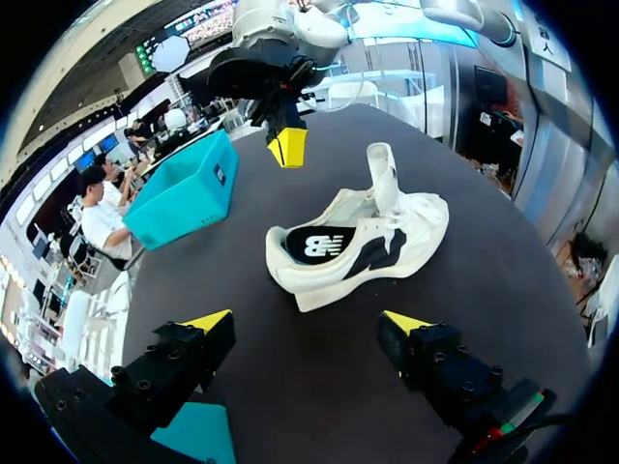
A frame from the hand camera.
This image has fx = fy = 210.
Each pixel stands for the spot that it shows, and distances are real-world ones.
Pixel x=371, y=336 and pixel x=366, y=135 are 0.587 m apart.
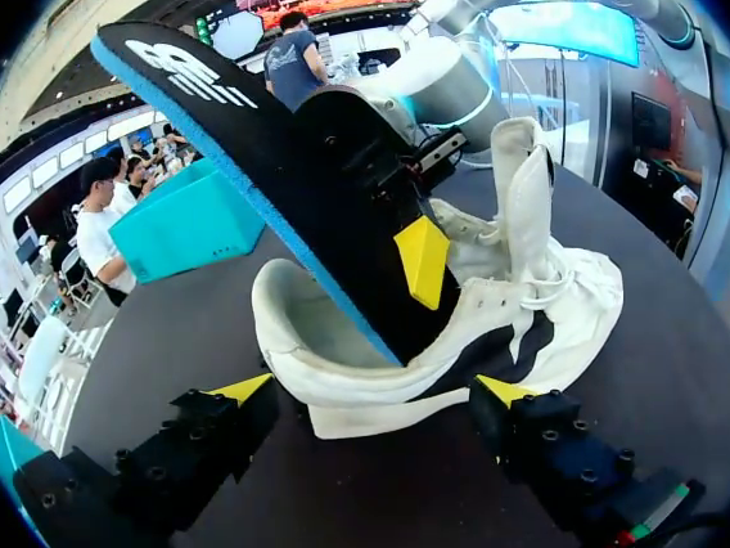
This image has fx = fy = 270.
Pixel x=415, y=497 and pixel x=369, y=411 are 0.069 m apart.
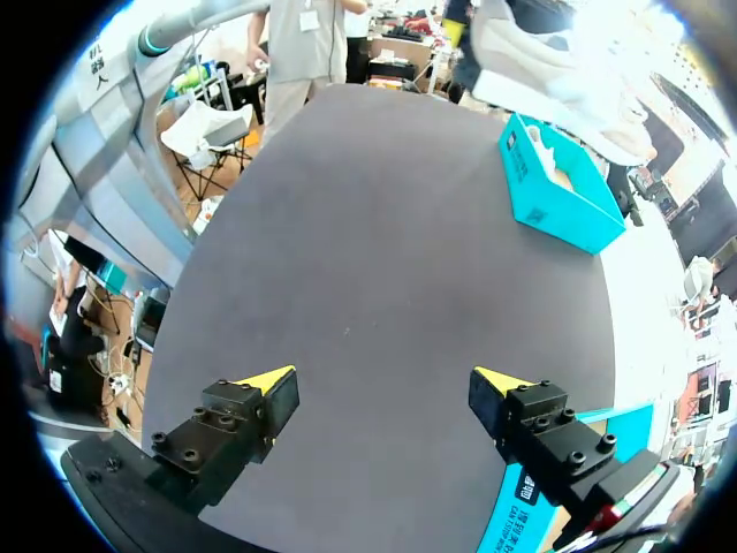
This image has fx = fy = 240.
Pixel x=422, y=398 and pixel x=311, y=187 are 0.436 m apart.
